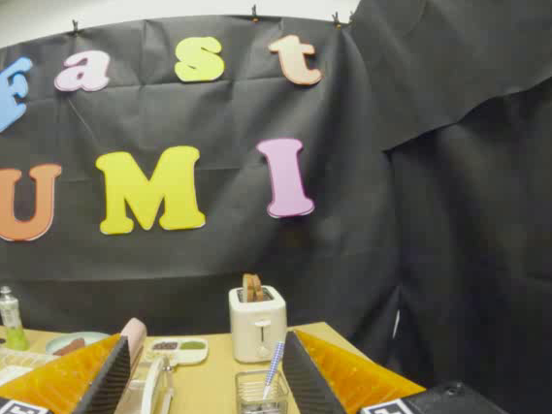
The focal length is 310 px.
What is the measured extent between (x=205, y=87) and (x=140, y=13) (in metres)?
0.588

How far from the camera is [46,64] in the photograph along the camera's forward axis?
34.91 inches

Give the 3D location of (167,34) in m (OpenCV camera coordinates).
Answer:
(-0.400, -0.829, 1.045)

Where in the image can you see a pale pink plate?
[135,332]

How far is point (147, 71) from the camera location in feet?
3.292

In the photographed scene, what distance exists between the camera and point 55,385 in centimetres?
6.9

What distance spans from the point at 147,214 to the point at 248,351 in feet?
1.938

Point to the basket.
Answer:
(261, 402)

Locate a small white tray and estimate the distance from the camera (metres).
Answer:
(179, 350), 0.685 metres

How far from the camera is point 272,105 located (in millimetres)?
1120

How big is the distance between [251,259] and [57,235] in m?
0.665

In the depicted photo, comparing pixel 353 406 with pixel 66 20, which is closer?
pixel 353 406

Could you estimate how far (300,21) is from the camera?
3.956 ft

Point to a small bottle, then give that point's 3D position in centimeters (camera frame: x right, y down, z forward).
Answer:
(11, 316), at (-67.0, 33.3, 54.3)

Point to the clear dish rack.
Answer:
[143, 413]

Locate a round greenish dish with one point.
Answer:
(74, 342)

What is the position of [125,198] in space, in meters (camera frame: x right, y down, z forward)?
(-0.485, -0.036, 0.935)

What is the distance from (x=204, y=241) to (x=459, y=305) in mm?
848

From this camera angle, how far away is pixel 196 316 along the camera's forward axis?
92.9cm

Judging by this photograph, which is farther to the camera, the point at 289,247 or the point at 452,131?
the point at 289,247

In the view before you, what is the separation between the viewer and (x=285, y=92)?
114.4 cm

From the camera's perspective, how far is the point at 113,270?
888 mm

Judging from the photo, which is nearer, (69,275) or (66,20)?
(69,275)
